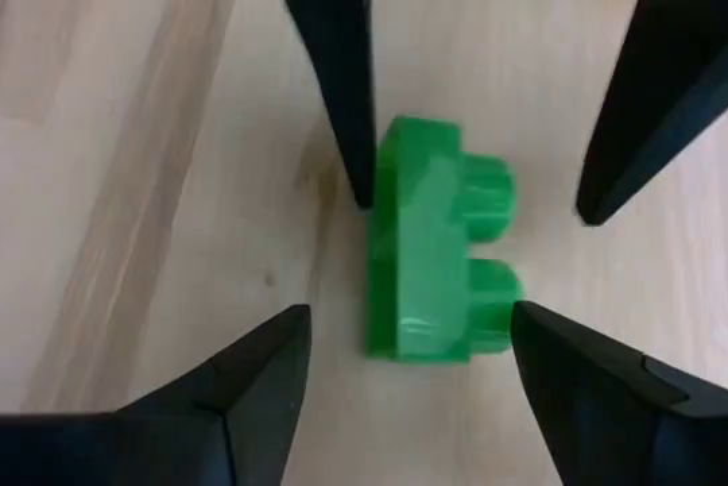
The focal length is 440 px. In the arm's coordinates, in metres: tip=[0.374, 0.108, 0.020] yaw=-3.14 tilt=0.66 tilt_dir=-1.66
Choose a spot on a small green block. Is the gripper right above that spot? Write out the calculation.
Small green block: pixel (444, 294)
Going straight down, the gripper lands at: (410, 320)
Gap right in the picture ≈ 0.008 m
Gap up in the picture ≈ 0.006 m
Picture right, in the arm's axes = (cos(yaw), sin(yaw)) = (cos(-3.14), sin(-3.14)) = (-1.000, -0.002)
Picture up, in the arm's axes = (-sin(yaw), cos(yaw)) = (0.002, -1.000)
Move = gap right * picture right + gap up * picture up = 0.008 * (-1.000, -0.002) + 0.006 * (0.002, -1.000) = (-0.008, -0.006) m
Target = tip + move = (0.374, 0.108) + (-0.008, -0.006) = (0.366, 0.102) m
Distance to move = sqrt((-0.008)^2 + (-0.006)^2) = 0.010 m
Lined up (within 0.02 m)? 0.010 < 0.02, so yes
